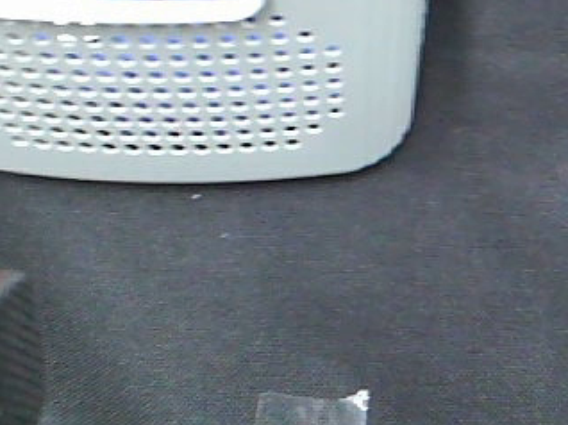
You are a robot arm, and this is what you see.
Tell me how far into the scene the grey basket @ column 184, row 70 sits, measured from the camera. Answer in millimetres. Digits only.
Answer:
359
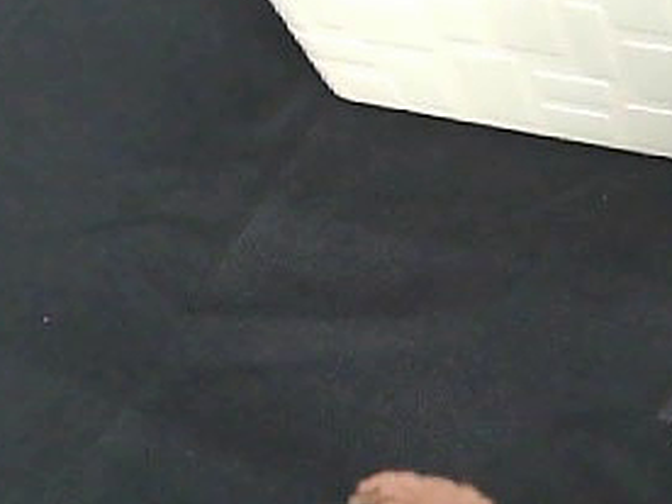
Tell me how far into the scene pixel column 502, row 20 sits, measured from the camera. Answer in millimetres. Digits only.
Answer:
591
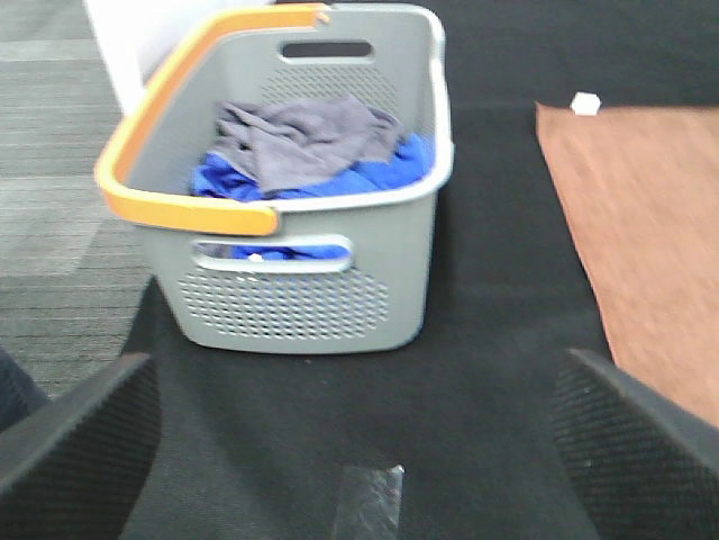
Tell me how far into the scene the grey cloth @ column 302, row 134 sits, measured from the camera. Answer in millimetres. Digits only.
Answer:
684
